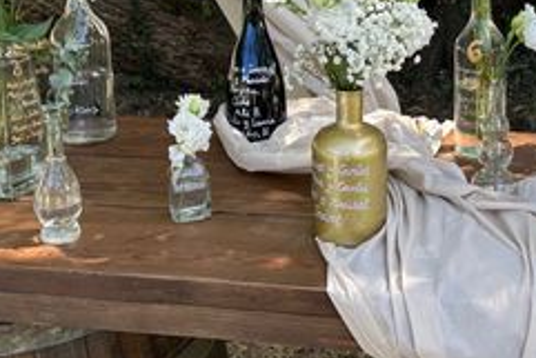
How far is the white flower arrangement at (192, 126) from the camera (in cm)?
175.7
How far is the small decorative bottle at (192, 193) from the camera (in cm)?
187.7
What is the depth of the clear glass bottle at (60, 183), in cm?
180.4
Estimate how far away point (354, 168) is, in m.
1.698
